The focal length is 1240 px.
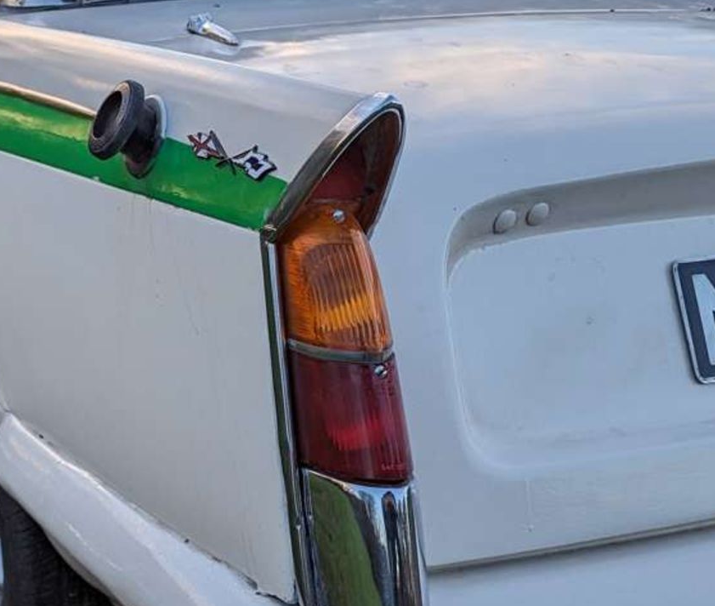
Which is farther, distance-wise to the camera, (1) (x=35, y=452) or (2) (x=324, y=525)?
(1) (x=35, y=452)

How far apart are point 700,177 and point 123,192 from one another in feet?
2.62

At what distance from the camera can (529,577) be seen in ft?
5.09

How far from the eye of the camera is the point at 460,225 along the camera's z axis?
1.56 m

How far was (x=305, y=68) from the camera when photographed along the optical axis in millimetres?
1776

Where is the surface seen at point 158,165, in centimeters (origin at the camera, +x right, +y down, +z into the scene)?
(-26, -18, 166)

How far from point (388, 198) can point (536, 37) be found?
76 cm

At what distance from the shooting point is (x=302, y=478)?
4.80 ft

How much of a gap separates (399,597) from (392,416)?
21 centimetres

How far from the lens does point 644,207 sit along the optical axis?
5.49 ft

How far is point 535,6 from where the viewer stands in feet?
8.30

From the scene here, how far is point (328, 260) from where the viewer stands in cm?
144

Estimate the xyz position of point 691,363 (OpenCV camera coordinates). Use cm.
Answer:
(46, 8, 167)

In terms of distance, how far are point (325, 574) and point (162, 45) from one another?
92 centimetres

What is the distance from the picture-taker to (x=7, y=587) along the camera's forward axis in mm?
2341

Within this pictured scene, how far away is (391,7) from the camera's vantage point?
245 centimetres

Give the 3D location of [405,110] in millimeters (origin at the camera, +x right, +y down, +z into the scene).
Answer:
(66, -258, 1648)

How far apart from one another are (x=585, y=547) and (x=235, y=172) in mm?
656

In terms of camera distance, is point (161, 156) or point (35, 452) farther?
point (35, 452)

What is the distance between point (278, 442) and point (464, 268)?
12.9 inches

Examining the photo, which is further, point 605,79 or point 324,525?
point 605,79
